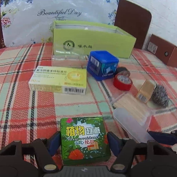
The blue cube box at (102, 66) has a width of 2.8 in.
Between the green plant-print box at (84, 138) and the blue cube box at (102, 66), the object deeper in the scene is the blue cube box.
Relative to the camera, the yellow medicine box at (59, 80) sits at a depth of 8.8 in.
